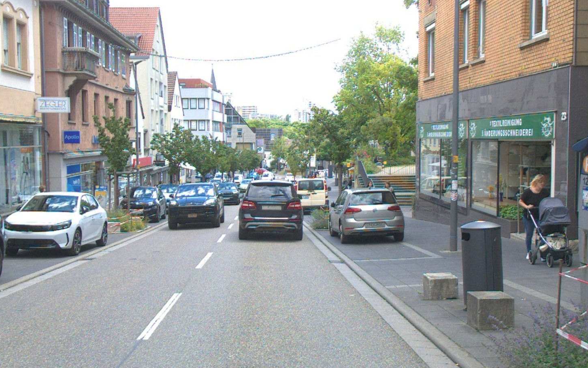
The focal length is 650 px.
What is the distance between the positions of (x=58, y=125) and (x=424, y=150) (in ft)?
52.8

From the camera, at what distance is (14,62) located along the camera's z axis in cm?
2392

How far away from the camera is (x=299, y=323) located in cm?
765

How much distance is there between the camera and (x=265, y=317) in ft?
26.1

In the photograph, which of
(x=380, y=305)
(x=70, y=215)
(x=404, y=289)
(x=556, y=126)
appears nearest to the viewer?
(x=380, y=305)

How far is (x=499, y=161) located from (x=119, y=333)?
52.5 feet

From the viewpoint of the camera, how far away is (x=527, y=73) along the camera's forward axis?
53.6 ft

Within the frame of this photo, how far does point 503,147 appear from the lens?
67.4 feet

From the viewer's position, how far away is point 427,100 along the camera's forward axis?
25.8 metres

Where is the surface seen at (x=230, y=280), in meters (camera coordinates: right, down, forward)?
(-1.08, 1.57, 11.14)

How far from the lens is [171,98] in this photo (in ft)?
237

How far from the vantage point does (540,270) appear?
11473 mm

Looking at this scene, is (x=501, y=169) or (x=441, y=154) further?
(x=441, y=154)

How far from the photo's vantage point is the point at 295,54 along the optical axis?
2769cm

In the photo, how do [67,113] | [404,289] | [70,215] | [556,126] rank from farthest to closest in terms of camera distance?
[67,113] → [70,215] → [556,126] → [404,289]

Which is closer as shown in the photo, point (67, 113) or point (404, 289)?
point (404, 289)

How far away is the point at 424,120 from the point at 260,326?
2020 centimetres

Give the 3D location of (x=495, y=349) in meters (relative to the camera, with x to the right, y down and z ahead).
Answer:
(1.67, 1.31, 5.46)

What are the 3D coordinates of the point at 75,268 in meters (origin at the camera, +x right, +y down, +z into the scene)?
(-4.58, 1.69, 13.65)

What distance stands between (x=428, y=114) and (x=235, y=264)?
575 inches

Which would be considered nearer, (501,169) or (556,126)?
(556,126)

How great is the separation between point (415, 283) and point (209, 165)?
4951 cm

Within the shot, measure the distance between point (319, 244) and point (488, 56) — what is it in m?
7.16
